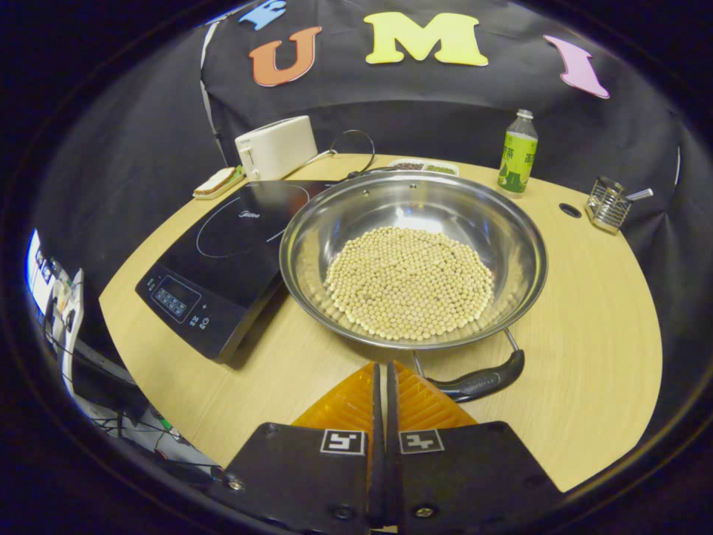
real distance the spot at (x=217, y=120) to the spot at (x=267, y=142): 0.604 metres
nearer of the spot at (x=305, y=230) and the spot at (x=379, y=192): the spot at (x=305, y=230)
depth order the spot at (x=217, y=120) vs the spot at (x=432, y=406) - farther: the spot at (x=217, y=120)
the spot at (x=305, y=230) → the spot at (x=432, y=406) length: 0.240 metres
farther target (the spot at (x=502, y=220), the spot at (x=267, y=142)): the spot at (x=267, y=142)
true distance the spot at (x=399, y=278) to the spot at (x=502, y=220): 0.153 metres
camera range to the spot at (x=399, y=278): 0.263 metres
